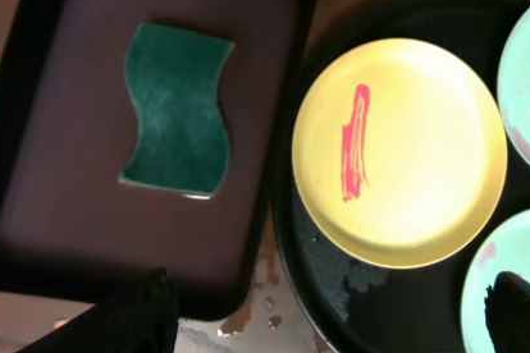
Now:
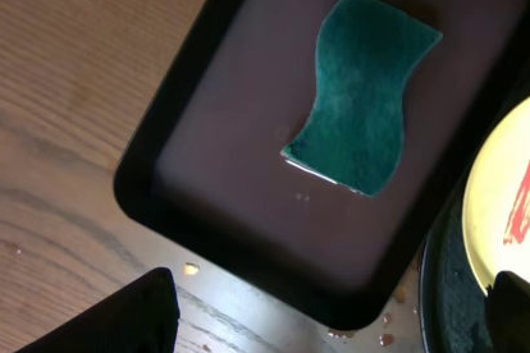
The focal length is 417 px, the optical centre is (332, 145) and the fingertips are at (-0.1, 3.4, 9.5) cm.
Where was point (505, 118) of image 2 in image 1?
[305, 97]
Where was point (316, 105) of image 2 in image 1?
[141, 130]
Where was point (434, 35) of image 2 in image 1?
[227, 44]
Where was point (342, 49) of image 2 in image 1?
[148, 75]
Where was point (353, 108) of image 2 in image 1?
[172, 122]
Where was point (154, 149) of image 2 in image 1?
out of view
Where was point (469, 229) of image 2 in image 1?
[310, 198]
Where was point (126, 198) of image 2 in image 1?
out of view
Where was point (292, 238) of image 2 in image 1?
[156, 256]
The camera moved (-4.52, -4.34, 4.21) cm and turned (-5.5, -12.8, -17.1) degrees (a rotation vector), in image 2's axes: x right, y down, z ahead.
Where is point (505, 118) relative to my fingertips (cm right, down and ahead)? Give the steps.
Match in image 1: (305, 97)
Lens distortion: small
With the camera's turn undone = (305, 97) rotated by (5.5, 12.8, 17.1) degrees = (420, 63)
Shift in x = 420 − 505 = -85 px
Pixels from centre = 420 − 332 = 88 px
Depth = (focal length × move right − pixels from centre × move ahead) / shift = (417 × (-4.52) − 88 × 4.21) / (-85) = (-1884.84 − 370.48) / (-85) = -2255.32 / (-85) = 26.5 cm
Right of the camera = (x − centre x) × depth / focal length = (505 − 332) × 26.5 / 417 = 11.0 cm
Down from the camera = (y − centre y) × depth / focal length = (118 − 145) × 26.5 / 417 = -1.7 cm
From the fingertips = (right, down, depth) − fingertips = (11.0, -1.7, 26.5) − (-0.1, 3.4, 9.5) = (11.1, -5.1, 17.0) cm
If I closed now, would that point be between the fingertips? no
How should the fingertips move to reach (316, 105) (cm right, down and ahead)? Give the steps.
Match in image 1: (141, 130)
Lens distortion: small
With the camera's turn undone = (141, 130) rotated by (5.5, 12.8, 17.1) degrees = (259, 53)
Shift in x = 259 − 316 = -57 px
Pixels from centre = 259 − 332 = -73 px
Depth = (focal length × move right − pixels from centre × move ahead) / shift = (417 × (-4.52) − (-73) × 4.21) / (-57) = (-1884.84 − (-307.33)) / (-57) = -1577.51 / (-57) = 27.7 cm
Right of the camera = (x − centre x) × depth / focal length = (316 − 332) × 27.7 / 417 = -1.1 cm
Down from the camera = (y − centre y) × depth / focal length = (105 − 145) × 27.7 / 417 = -2.7 cm
From the fingertips = (right, down, depth) − fingertips = (-1.1, -2.7, 27.7) − (-0.1, 3.4, 9.5) = (-1.0, -6.1, 18.2) cm
If I closed now, would that point be between the fingertips? no
